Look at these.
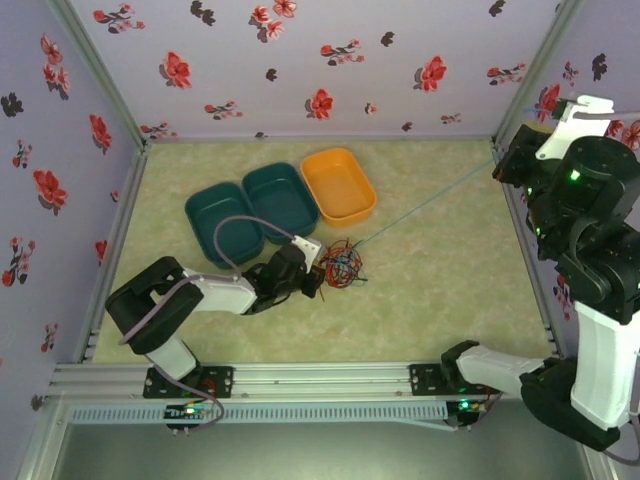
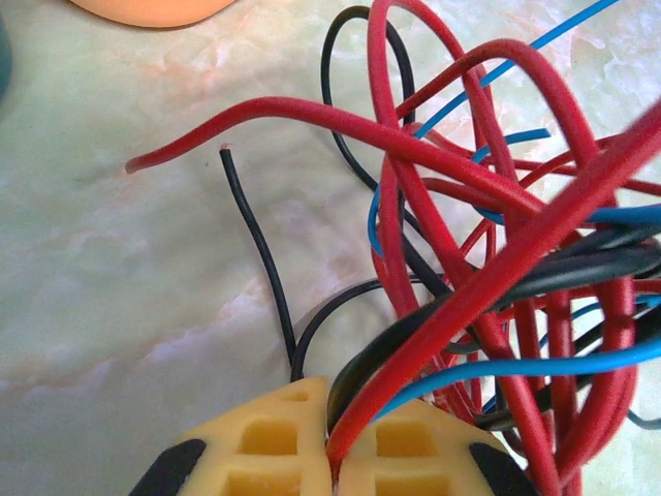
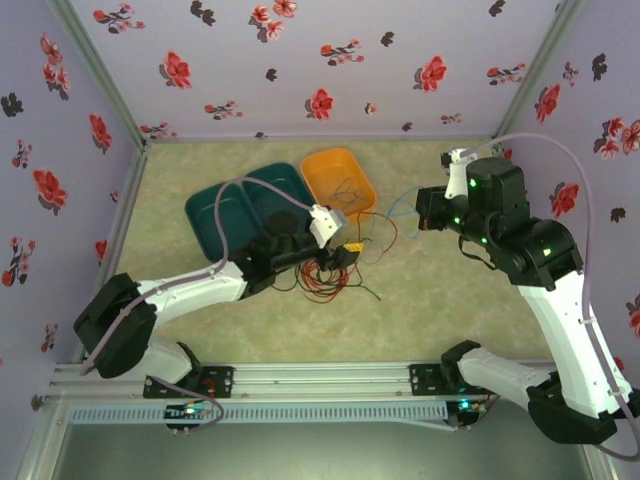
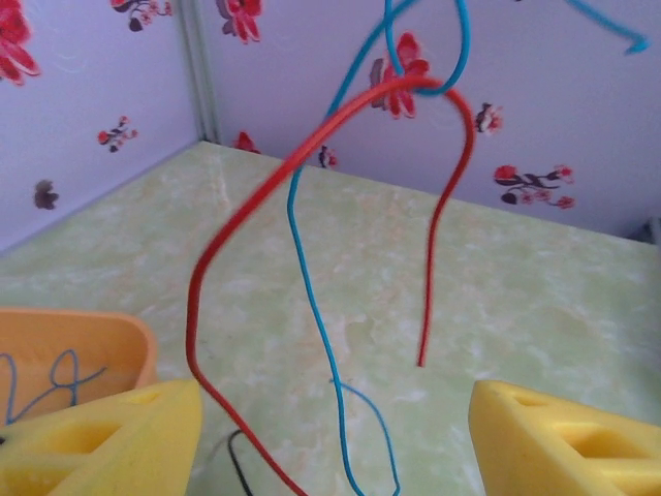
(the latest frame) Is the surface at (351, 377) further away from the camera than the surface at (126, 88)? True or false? False.
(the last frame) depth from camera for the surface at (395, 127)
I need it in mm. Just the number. 630
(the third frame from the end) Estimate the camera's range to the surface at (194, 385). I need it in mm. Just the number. 116
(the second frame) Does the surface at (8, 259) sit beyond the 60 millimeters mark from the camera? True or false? True.
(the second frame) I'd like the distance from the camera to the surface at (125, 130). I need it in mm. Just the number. 141
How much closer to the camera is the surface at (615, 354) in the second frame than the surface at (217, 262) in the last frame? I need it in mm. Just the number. 418
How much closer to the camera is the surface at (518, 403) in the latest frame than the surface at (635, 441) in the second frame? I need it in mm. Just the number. 74
